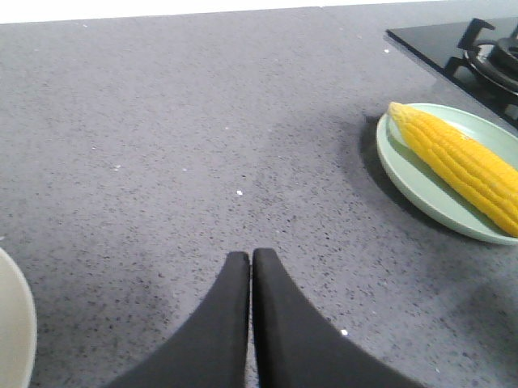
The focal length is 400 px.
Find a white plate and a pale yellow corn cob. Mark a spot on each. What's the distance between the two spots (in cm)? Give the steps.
White plate: at (17, 303), depth: about 23.3 cm
Pale yellow corn cob: at (470, 167), depth: about 37.4 cm
Difference in the image plane: about 34.9 cm
Depth difference = 37.4 - 23.3 = 14.1 cm
Straight-line distance = sqrt(difference in the image plane^2 + depth difference^2) = sqrt(34.9^2 + 14.1^2) = 37.6 cm
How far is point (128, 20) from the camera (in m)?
0.54
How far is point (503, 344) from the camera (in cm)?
30.0
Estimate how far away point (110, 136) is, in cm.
37.6
